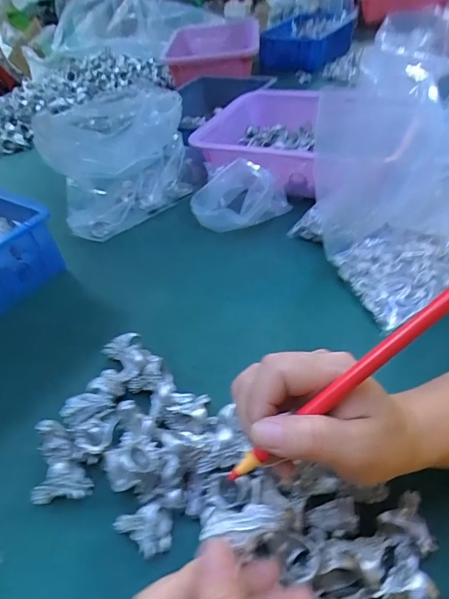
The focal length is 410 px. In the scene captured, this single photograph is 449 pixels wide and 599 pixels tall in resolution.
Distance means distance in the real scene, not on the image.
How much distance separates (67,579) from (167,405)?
5.42 inches

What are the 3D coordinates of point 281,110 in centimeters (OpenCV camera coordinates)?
(9.3, -30.2, 67.5)

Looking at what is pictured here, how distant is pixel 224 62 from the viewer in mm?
859

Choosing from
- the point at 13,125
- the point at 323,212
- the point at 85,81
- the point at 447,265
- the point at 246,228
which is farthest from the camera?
the point at 85,81

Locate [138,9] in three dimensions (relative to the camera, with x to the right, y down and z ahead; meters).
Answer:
(-0.272, -0.921, 1.381)

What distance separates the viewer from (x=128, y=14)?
4.611ft

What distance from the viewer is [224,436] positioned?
0.292 meters

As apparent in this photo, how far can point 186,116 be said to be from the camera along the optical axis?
77.6 centimetres

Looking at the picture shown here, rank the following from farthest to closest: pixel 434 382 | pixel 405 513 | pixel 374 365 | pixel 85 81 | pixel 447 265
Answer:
pixel 85 81
pixel 447 265
pixel 434 382
pixel 405 513
pixel 374 365

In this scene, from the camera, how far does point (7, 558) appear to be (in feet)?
0.976

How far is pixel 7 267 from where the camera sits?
0.487 metres

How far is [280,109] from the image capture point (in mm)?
675

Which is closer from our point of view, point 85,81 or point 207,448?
point 207,448

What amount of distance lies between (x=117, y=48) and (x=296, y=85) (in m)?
0.587

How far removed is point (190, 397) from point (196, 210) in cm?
29.4

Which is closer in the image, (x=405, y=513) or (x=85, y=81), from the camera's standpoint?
(x=405, y=513)

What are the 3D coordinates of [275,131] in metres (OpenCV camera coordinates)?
(0.082, -0.262, 0.661)

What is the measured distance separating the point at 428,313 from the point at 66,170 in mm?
572

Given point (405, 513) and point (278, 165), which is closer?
point (405, 513)

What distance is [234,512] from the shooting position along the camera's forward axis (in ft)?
0.910

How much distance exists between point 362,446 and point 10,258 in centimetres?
44.6

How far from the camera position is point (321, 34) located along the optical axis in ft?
2.698

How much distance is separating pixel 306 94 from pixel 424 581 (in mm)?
639
